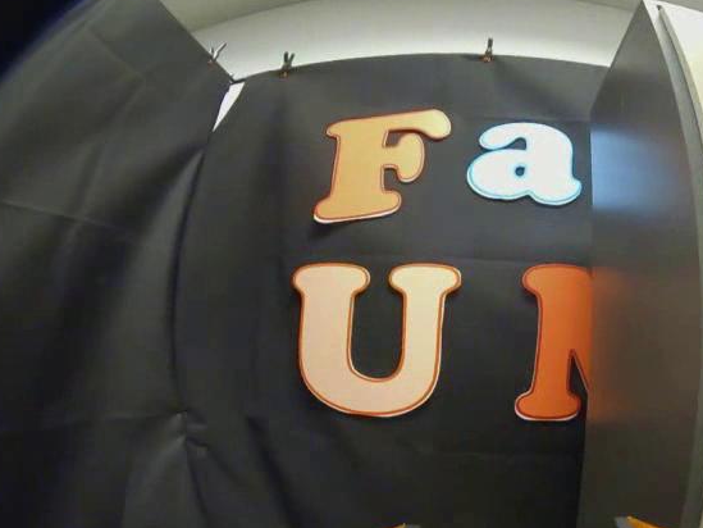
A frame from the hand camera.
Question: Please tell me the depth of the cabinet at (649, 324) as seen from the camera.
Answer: 297 millimetres

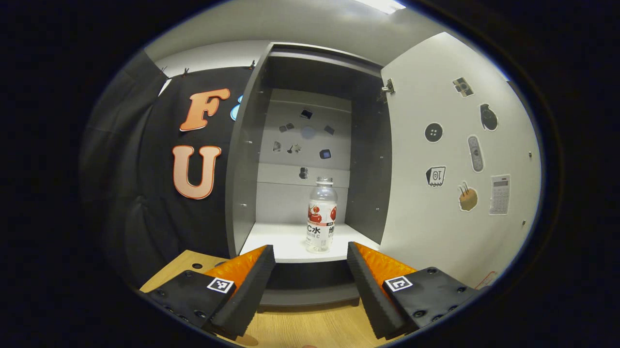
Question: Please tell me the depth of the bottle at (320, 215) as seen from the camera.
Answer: 326 millimetres

